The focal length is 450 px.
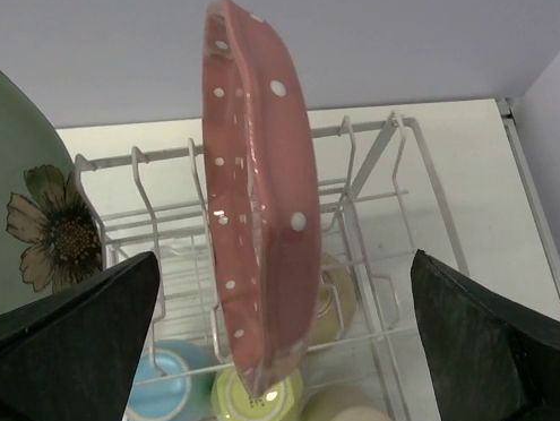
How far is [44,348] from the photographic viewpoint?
0.087m

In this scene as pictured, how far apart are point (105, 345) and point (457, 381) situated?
0.288 ft

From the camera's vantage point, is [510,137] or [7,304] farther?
[510,137]

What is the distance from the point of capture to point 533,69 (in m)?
0.582

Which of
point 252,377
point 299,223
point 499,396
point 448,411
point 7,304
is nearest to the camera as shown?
point 499,396

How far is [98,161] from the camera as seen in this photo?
1.050 ft

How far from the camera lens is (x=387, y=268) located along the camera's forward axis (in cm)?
54.6

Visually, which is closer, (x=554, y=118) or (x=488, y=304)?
(x=488, y=304)

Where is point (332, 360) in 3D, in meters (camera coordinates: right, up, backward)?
(0.060, -0.172, -0.506)

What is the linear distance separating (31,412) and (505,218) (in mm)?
599

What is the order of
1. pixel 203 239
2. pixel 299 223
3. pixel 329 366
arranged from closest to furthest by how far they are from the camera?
pixel 299 223
pixel 329 366
pixel 203 239

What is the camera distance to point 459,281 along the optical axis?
4.50 inches

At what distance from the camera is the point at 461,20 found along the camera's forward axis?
1.591 feet

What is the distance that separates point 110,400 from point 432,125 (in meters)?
0.595

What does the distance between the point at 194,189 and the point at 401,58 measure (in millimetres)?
308

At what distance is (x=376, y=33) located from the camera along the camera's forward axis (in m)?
0.493

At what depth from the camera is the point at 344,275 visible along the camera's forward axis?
0.459 meters

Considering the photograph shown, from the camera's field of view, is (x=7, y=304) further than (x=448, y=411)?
Yes

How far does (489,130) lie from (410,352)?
0.335 meters

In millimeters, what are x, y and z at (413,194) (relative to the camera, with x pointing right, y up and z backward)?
(178, 22, -583)

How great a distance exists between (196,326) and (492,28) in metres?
0.488

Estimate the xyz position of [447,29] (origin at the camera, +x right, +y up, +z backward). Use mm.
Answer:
(192, 207, -497)

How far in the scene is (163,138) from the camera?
23.73 inches
